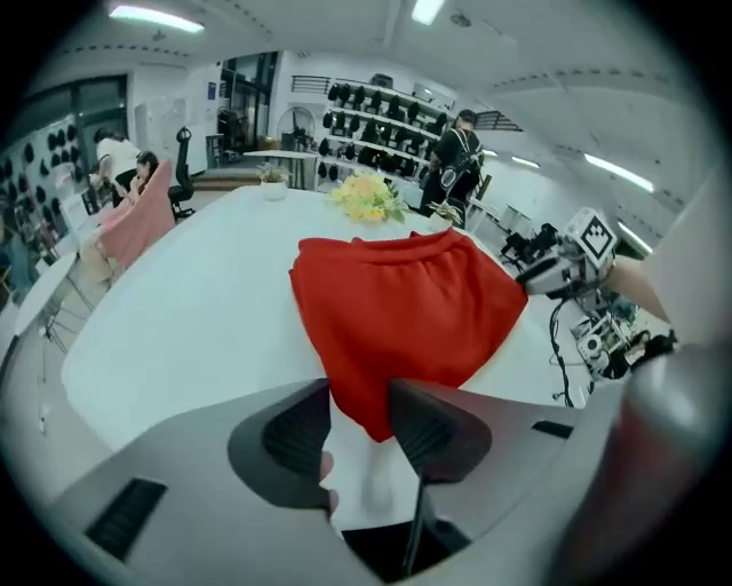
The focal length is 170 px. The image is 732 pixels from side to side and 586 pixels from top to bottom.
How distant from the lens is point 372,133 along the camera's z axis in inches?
78.94

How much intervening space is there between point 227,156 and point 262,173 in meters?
5.513

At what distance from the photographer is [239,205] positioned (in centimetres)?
32.0

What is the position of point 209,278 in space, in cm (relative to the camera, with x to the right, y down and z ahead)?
(-18.9, -1.8, 17.3)

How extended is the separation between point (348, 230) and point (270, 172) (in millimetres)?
231

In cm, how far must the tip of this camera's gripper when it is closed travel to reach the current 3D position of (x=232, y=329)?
13.6

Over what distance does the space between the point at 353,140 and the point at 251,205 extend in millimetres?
2707

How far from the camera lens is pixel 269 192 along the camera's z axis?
0.343m

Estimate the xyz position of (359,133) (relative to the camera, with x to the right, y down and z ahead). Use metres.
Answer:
(-0.039, -2.396, 2.029)

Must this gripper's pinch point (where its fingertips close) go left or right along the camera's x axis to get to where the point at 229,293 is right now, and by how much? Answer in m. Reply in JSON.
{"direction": "left", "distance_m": 0.157}

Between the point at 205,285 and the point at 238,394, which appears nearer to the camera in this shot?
the point at 238,394

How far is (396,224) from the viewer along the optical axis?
0.406 m

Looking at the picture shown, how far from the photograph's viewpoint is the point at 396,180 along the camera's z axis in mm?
2179

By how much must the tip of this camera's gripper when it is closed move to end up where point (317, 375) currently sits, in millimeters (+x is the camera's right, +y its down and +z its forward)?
(-45, 15, 22)

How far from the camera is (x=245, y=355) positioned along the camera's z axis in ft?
0.419

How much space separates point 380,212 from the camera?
0.340m

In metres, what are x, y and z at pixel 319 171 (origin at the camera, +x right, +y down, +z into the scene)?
(-0.671, -1.931, 2.347)

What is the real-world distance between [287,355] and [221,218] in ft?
1.075

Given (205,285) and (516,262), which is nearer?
(205,285)

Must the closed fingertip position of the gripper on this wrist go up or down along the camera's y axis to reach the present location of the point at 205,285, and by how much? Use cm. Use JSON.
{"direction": "up", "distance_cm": 6.3}

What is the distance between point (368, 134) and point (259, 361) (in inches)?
120.99

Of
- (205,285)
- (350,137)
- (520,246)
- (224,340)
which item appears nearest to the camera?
(224,340)

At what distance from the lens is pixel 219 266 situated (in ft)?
0.627

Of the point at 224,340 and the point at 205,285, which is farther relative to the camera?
the point at 205,285

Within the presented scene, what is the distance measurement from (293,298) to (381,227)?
0.901 feet

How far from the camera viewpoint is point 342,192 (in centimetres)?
38.9

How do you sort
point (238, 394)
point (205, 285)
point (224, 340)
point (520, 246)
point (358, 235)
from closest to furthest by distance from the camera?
point (238, 394) < point (224, 340) < point (205, 285) < point (358, 235) < point (520, 246)
